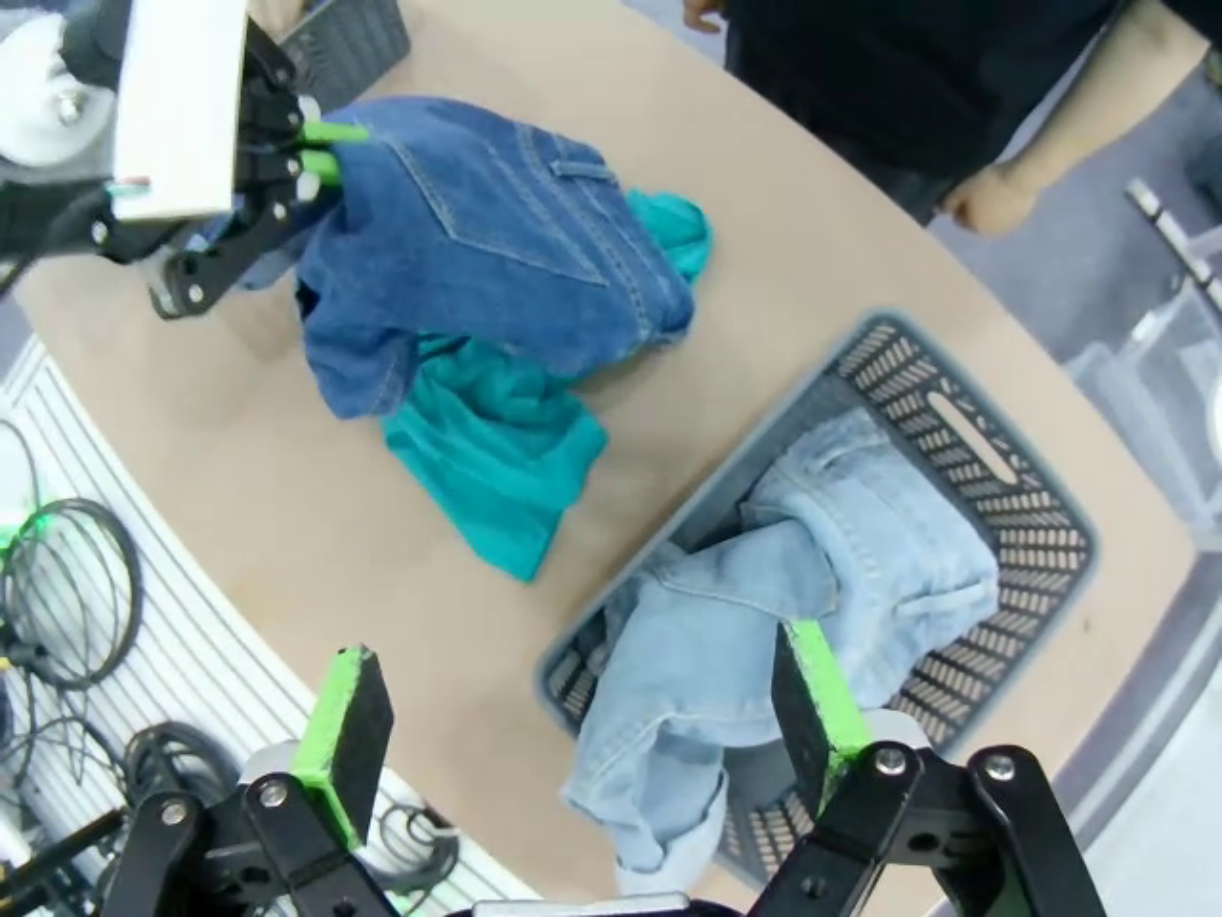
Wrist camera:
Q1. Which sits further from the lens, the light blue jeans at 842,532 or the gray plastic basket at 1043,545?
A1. the gray plastic basket

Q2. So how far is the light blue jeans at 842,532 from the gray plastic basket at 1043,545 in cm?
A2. around 18.3 centimetres

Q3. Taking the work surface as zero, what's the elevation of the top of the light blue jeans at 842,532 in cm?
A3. around 18.9 centimetres

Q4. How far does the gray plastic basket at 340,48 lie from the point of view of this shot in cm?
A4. around 45.0 centimetres

